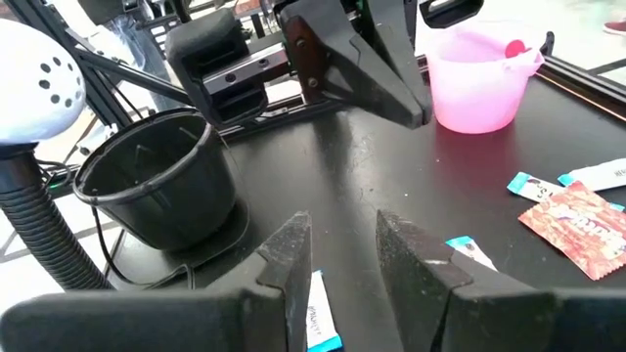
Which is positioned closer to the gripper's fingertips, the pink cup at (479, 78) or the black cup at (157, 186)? the black cup
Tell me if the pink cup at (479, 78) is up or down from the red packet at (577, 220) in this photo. up
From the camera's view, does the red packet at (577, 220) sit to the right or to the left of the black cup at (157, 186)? right
